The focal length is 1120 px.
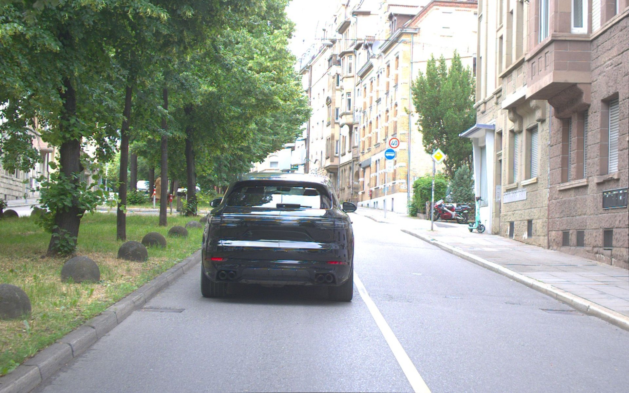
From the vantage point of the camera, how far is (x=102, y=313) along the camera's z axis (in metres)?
11.3

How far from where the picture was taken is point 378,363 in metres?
9.91

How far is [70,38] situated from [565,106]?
14432 millimetres

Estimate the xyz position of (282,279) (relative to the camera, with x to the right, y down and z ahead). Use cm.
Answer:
(-35, 102, 1336)

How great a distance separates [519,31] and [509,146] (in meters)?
5.39

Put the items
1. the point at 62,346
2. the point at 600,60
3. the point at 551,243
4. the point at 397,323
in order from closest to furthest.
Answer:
the point at 62,346 → the point at 397,323 → the point at 600,60 → the point at 551,243

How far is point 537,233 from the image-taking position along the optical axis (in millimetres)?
31786

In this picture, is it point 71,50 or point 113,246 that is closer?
point 71,50

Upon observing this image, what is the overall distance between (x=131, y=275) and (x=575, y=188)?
1442cm

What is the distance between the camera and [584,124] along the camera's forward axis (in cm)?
2644

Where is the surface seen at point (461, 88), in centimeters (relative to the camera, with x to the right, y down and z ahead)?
(792, -550, 5958)

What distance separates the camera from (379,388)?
8.51m

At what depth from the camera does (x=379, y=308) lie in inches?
564

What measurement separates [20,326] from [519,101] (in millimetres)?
24055

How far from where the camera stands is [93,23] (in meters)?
16.4

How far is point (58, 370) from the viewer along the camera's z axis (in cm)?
865

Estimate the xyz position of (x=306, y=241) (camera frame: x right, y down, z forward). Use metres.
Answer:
(-0.07, 0.57, 13.29)

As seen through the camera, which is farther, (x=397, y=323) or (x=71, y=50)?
(x=71, y=50)

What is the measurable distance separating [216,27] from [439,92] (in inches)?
1759

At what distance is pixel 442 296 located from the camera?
16.6m

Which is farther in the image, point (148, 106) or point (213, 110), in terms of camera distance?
point (213, 110)

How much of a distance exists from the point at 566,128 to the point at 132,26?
13.8 m

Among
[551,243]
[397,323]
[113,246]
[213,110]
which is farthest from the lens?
[213,110]
